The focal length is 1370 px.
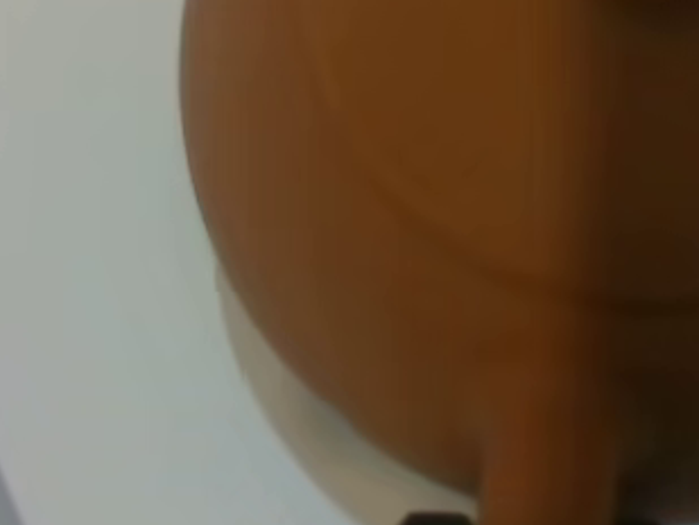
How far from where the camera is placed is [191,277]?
323mm

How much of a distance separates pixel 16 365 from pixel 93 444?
1.31 inches

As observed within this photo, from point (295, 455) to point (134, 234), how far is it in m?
0.068

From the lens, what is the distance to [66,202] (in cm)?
34.7

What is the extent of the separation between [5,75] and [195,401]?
0.306ft

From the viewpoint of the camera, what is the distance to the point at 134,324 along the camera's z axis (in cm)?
34.2

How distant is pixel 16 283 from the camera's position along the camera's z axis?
1.223 feet

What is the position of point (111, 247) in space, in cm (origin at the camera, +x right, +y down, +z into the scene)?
(-5.7, -0.4, 34.0)

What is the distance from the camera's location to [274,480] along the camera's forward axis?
1.062ft

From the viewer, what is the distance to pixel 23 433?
39.2cm

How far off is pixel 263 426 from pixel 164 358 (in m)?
0.034

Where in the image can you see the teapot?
(645,84)

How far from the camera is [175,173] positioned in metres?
0.316

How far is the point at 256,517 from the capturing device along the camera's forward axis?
1.090 feet

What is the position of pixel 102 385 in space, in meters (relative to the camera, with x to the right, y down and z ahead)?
(-0.062, 0.031, 0.359)
